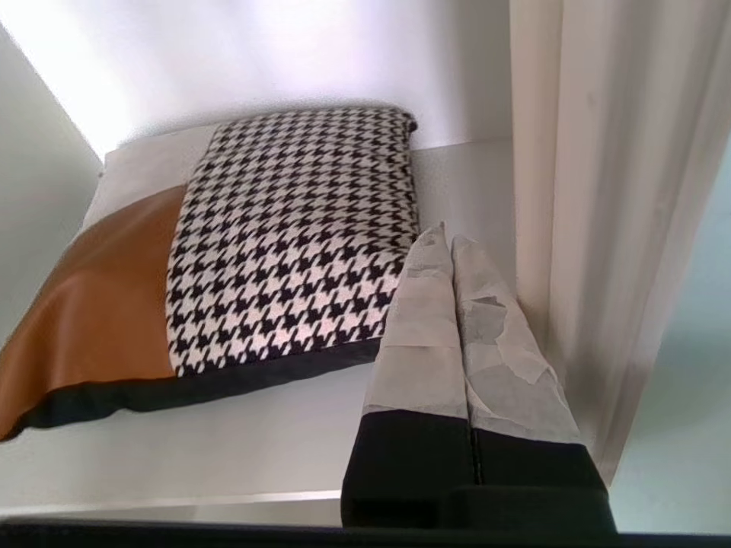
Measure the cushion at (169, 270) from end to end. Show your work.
Real span ≈ 34.6 cm
Edge pixels: (36, 296), (416, 222)
Apparent span = √((416 − 36)² + (296 − 222)²) = 387 px
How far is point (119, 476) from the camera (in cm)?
45.0
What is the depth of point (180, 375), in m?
0.403
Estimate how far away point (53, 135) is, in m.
0.622
